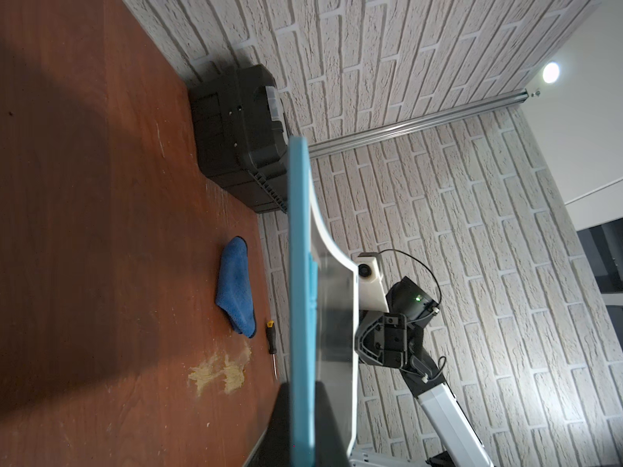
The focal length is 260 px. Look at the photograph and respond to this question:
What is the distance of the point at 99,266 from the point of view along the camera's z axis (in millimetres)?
254

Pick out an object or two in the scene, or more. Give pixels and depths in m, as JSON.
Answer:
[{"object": "blue cloth", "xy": [236, 283], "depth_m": 0.501}, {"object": "small screwdriver", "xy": [271, 337], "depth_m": 0.698}]

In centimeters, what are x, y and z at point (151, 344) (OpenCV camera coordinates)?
(-18.7, 12.2, 29.7)

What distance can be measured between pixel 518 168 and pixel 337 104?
566mm

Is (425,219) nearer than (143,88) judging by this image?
No

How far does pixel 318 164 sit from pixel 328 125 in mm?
116

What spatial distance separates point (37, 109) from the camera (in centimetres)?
22.7

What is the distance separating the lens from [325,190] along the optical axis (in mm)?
861

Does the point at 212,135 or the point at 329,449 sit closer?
the point at 329,449

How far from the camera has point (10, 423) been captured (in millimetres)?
164

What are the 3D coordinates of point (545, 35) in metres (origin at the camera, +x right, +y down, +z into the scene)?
(0.567, -0.450, 0.671)

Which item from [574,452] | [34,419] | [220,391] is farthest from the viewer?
[574,452]

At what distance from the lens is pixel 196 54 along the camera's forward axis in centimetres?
51.2

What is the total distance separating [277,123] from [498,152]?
70.8cm

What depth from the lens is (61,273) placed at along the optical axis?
216 millimetres

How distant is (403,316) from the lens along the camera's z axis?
380mm

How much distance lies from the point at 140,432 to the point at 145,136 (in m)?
0.342

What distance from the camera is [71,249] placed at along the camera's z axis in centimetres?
23.0
